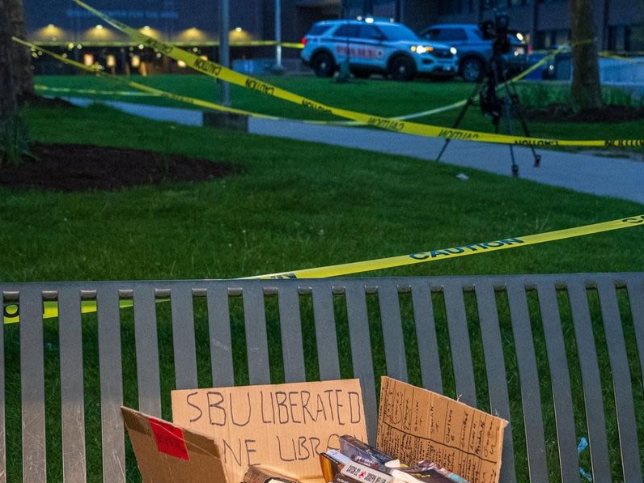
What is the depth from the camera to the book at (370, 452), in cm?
286.7
